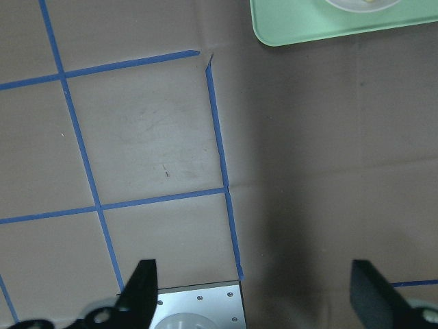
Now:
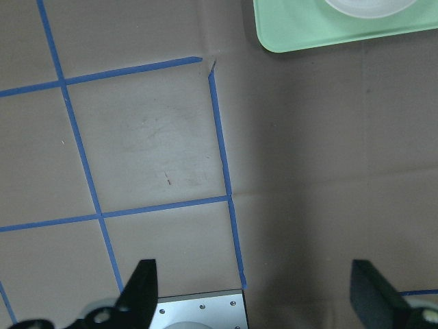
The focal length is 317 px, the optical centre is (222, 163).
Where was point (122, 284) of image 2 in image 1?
[122, 279]
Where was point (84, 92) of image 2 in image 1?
[84, 86]
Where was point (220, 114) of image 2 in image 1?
[217, 107]
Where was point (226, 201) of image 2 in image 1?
[223, 193]
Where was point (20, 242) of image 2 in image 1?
[20, 234]
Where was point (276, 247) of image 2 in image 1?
[272, 238]
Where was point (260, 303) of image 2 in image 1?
[257, 295]
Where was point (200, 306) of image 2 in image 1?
[198, 297]
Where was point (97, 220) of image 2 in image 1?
[96, 212]
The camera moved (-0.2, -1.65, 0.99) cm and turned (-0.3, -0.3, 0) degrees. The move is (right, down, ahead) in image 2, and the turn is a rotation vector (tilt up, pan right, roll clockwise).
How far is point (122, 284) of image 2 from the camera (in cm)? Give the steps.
In image 1: (122, 279)
Lens distortion: small
Corrected for the turn = (122, 279) rotated by (0.3, 0.3, 0) degrees = (124, 277)
Parallax in y = 277 - 284 = -7 px, too small to triangulate
Depth by eye ≈ 62.3 cm
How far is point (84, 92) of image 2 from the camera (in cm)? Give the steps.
In image 1: (84, 86)
Lens distortion: small
Corrected for the turn = (84, 86) rotated by (0.3, 0.3, 0) degrees = (86, 84)
Parallax in y = 84 - 92 = -8 px, too small to triangulate
Depth by eye ≈ 52.5 cm
